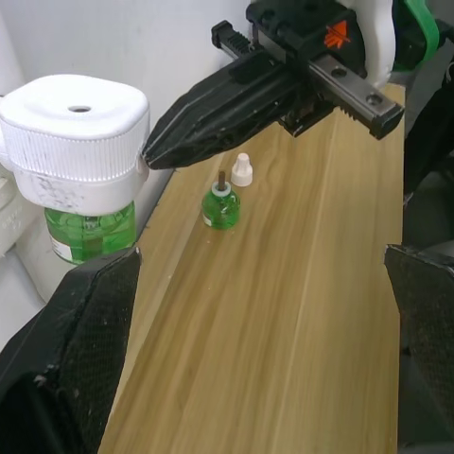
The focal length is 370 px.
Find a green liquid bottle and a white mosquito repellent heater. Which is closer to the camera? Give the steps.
Green liquid bottle: pixel (90, 231), depth ≈ 16.7 cm
White mosquito repellent heater: pixel (73, 128), depth ≈ 12.9 cm
Comparison: 12.9 < 16.7
Closer: white mosquito repellent heater
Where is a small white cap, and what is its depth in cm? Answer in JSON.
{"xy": [241, 170], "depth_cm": 43.2}
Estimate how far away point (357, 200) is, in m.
0.449
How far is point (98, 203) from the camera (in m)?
0.149
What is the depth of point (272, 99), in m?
0.157
